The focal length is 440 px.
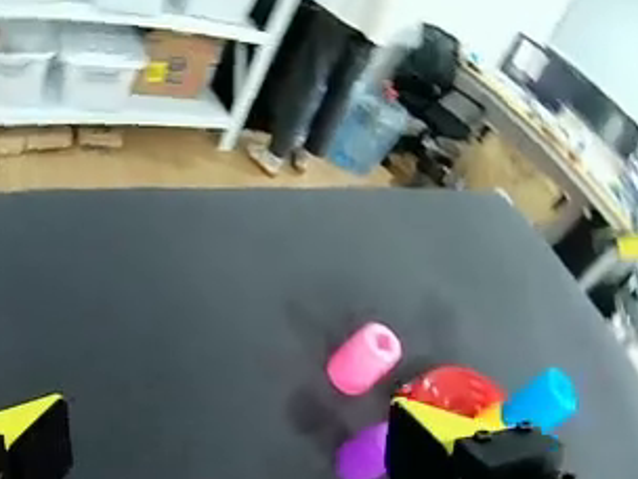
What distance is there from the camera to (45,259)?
0.973 ft

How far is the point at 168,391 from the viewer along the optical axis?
11.03 inches

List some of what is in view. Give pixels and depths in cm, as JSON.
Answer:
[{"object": "pink cylinder", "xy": [362, 353], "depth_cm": 34.2}]

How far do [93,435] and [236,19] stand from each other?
1517 mm

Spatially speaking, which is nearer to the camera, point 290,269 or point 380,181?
point 290,269

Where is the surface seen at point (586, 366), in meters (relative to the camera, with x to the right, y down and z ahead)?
(0.445, 0.197, 0.602)

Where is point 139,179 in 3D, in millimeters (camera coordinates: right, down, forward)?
(-645, -221, 1502)

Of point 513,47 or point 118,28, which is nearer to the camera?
point 118,28

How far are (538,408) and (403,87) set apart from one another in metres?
2.47

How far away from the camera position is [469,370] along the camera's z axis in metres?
0.46

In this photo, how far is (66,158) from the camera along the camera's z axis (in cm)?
139.5

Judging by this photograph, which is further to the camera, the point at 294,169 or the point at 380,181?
the point at 380,181

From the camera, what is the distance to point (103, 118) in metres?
1.40

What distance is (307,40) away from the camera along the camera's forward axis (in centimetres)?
155.7

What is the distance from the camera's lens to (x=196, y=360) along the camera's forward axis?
309mm

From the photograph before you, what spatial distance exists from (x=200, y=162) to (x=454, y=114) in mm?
1658

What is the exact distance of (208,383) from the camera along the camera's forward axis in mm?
301

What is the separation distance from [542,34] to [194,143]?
302.2 cm
